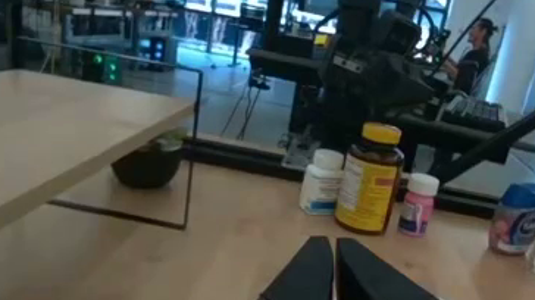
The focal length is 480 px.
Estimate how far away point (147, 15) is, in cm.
434.9
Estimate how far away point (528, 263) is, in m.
0.61
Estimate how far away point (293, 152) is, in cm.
84.4
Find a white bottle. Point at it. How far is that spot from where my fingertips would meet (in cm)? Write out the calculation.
Where the fingertips would meet: pixel (335, 261), depth ~ 11.0 cm
White bottle: pixel (324, 172), depth ~ 63.0 cm
Ahead = object depth - fingertip depth = 63.0 - 11.0 = 52.0 cm
Right of the fingertips ~ 3.4 cm
Down from the fingertips ~ -2.6 cm
Distance = sqrt(ahead**2 + right**2 + down**2) = sqrt(52.0**2 + 3.4**2 + (-2.6)**2) = 52.2 cm
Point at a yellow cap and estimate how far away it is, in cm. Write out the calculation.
Pixel: (382, 134)
Edge pixels: (363, 130), (400, 136)
Apparent span = sqrt((400 - 363)**2 + (136 - 130)**2) = 37 px
True span ~ 4.6 cm
Depth = focal length * true span / apparent span = 480 * 4.6 / 37 = 59.7 cm
